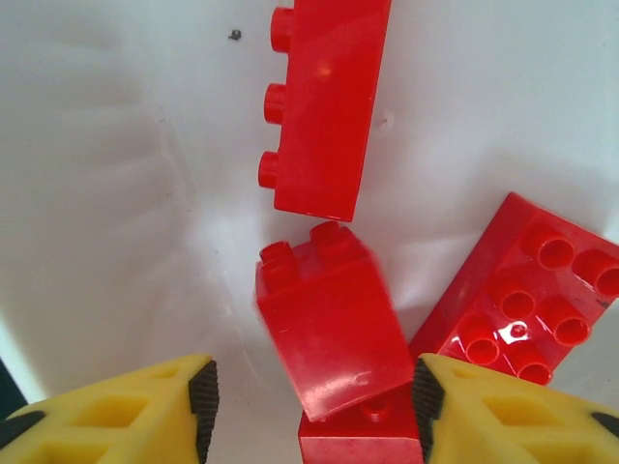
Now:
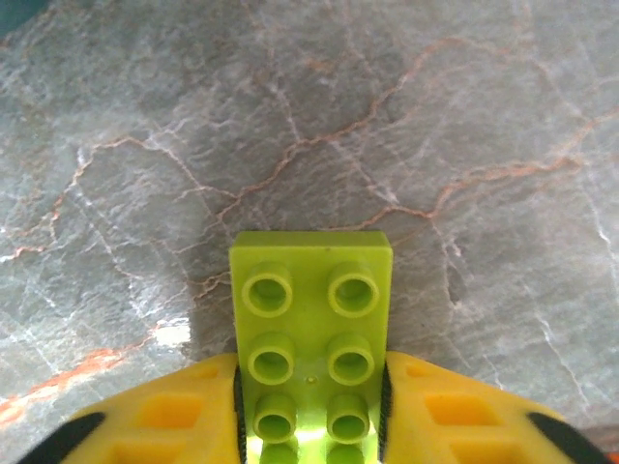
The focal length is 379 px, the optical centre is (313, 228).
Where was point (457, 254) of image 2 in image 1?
out of view
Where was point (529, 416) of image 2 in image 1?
on the gripper
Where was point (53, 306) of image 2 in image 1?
out of view
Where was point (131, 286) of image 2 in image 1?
out of view
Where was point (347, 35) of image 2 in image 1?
out of view
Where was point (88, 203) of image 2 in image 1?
out of view
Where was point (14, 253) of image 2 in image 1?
out of view
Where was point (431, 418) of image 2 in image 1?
on the gripper
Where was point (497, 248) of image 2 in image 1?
out of view
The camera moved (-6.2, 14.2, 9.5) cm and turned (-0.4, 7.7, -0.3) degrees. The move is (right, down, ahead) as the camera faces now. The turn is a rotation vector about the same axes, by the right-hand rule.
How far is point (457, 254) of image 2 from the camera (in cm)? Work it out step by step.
In image 1: out of view, so can't triangulate
Depth by eye ≈ 8.2 cm
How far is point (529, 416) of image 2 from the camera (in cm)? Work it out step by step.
In image 1: it moves with the camera, so can't triangulate
Depth by eye ≈ 6.2 cm
